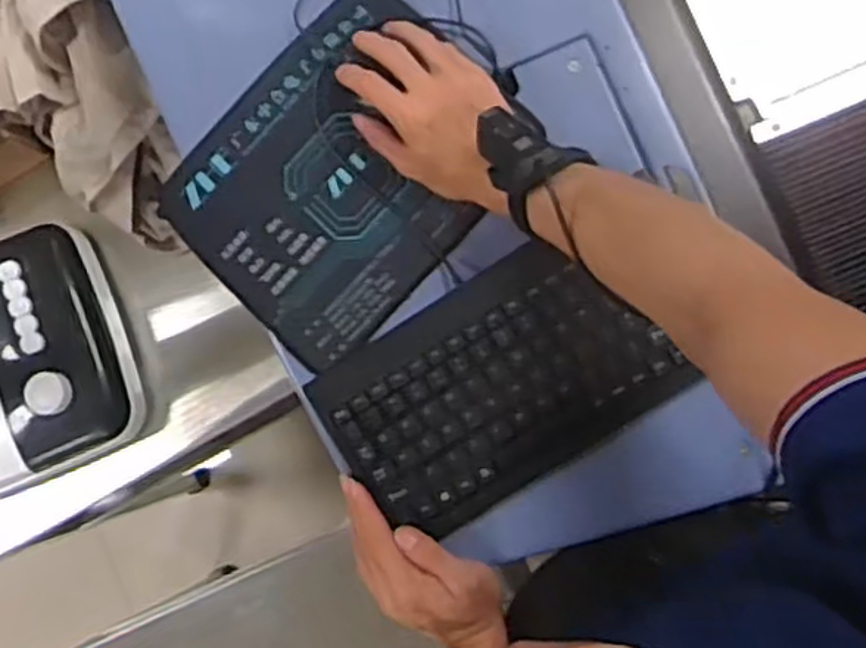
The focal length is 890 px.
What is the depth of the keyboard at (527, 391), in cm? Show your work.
Endpoints: (351, 477), (625, 308)
True size ≈ 23.1 cm
Apparent size = √((625 - 351)² + (477 - 308)²) = 322 px
Depth = focal length × true size / apparent size = 890 × 23.1 / 322 = 63.8 cm
